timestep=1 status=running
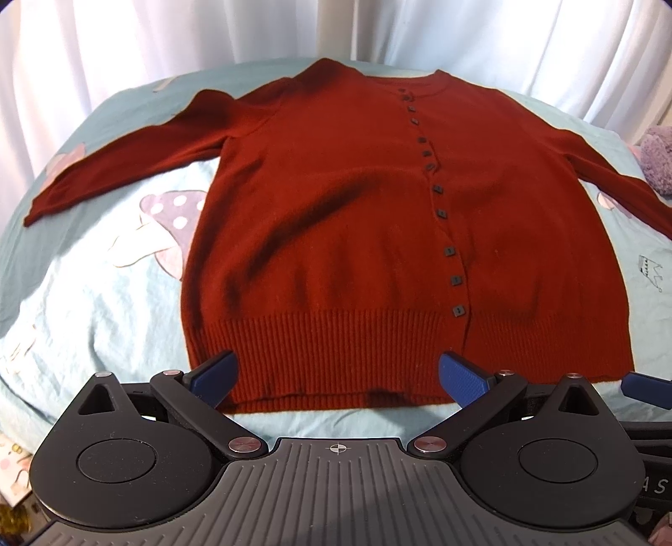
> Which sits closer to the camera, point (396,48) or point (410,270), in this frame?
point (410,270)
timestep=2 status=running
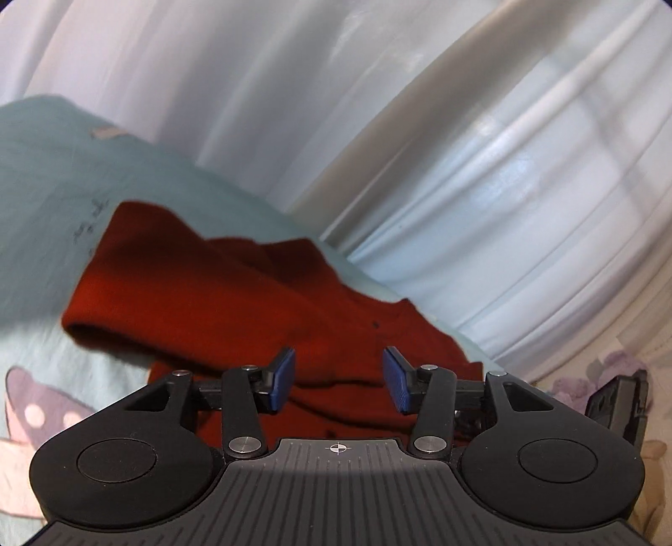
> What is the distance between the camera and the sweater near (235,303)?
roughly 278 millimeters
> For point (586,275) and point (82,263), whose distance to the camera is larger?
point (586,275)
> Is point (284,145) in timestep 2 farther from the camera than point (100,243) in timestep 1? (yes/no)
yes
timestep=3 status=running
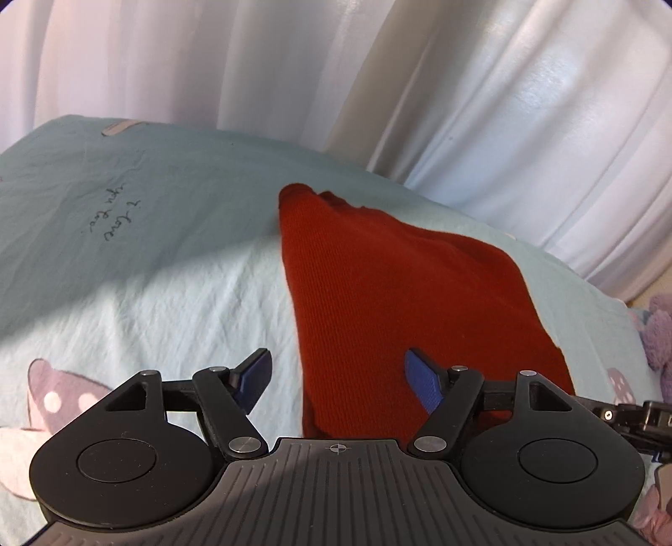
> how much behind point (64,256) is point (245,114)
roughly 195 millimeters
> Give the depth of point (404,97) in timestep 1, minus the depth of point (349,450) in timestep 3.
350 millimeters
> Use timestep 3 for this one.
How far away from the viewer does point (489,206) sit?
roughly 518 millimeters
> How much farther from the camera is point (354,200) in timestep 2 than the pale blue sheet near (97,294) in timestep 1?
224 millimeters
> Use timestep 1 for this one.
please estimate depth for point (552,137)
roughly 378 millimeters
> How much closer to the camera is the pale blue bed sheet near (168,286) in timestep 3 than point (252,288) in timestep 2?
78 millimeters
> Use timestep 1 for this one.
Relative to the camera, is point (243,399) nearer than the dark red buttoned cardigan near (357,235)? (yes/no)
yes
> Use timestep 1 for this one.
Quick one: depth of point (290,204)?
roughly 293 millimeters
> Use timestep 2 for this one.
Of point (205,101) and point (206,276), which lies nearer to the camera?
point (206,276)
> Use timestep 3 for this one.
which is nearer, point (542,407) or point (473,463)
point (473,463)
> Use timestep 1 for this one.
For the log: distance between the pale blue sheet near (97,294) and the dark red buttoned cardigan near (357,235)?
roughly 272 millimeters
